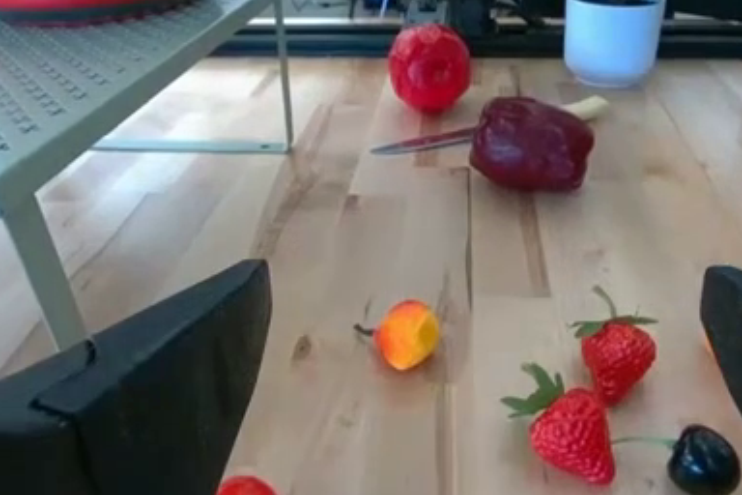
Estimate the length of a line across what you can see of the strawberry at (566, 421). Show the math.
True span ≈ 3.3 cm
Edge pixels: (547, 460), (584, 388)
Span in the image = √((584 − 547)² + (460 − 388)²) = 81 px
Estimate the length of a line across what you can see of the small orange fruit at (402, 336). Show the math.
True span ≈ 3.1 cm
Edge pixels: (379, 349), (436, 319)
Span in the image = √((436 − 379)² + (349 − 319)²) = 64 px
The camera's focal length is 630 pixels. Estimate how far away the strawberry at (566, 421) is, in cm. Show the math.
Depth = focal length × true span ÷ span in the image = 630 × 3.3 ÷ 81 = 25.7 cm
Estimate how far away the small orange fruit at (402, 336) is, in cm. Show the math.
Depth = focal length × true span ÷ span in the image = 630 × 3.1 ÷ 64 = 30.5 cm
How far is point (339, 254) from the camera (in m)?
0.399
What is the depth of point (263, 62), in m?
0.695
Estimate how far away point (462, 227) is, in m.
0.423
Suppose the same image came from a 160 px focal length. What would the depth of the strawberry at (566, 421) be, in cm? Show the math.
Depth = focal length × true span ÷ span in the image = 160 × 3.3 ÷ 81 = 6.5 cm
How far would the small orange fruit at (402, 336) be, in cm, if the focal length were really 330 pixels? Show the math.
Depth = focal length × true span ÷ span in the image = 330 × 3.1 ÷ 64 = 16.0 cm
